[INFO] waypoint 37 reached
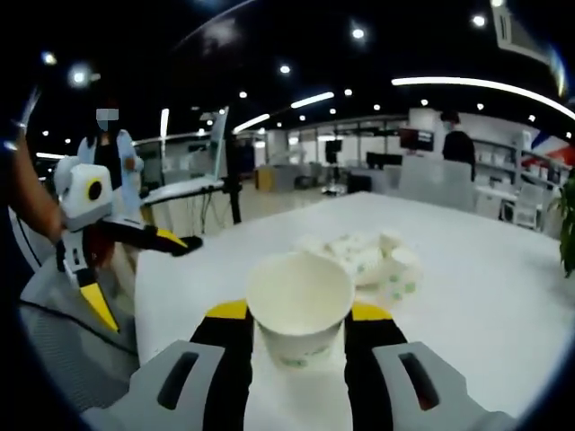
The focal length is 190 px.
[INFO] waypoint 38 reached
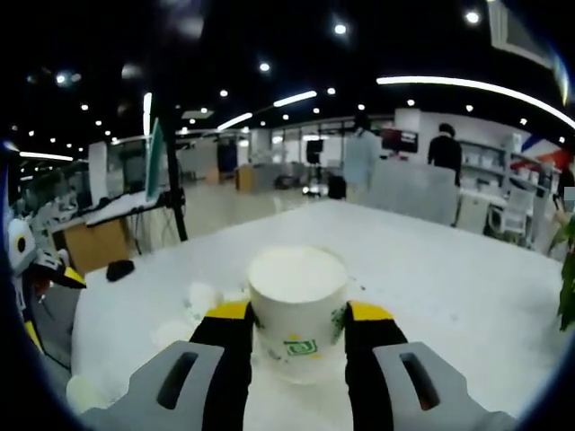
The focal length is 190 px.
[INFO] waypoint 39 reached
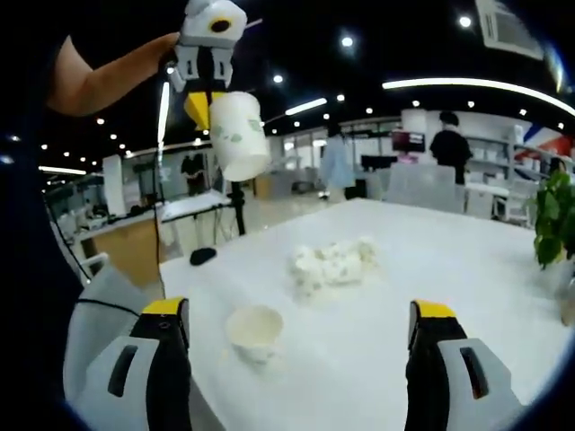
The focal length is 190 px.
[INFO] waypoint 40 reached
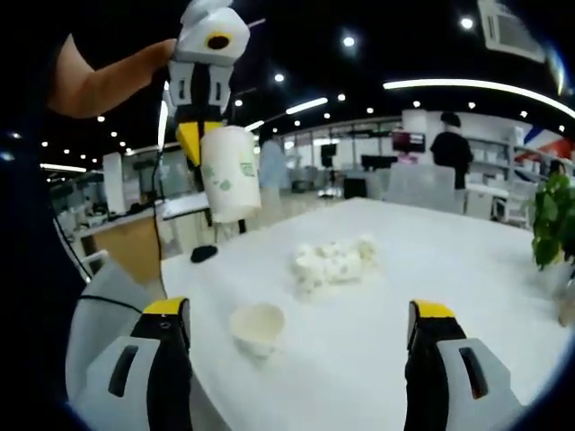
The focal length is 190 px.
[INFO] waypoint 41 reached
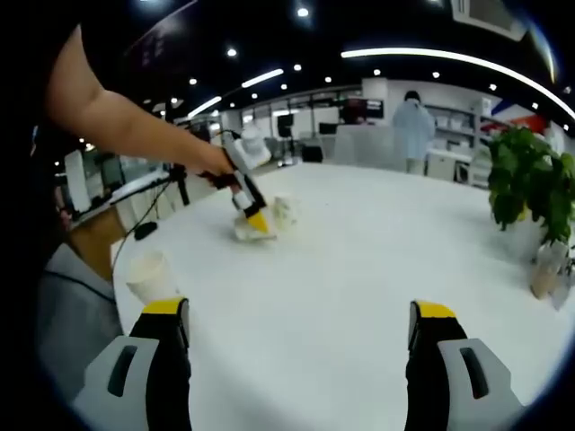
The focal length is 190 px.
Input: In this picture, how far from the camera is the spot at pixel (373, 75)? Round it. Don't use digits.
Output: Three hundred sixty-eight centimetres
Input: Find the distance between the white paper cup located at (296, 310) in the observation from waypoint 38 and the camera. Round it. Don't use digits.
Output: Seven centimetres
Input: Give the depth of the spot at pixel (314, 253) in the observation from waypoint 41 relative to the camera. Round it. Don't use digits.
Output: Thirty-five centimetres
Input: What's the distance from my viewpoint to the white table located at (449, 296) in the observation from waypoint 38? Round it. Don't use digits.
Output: Twenty-seven centimetres
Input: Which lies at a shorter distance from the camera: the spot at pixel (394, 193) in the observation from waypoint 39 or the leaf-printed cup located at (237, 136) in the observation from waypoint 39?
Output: The leaf-printed cup located at (237, 136) in the observation from waypoint 39
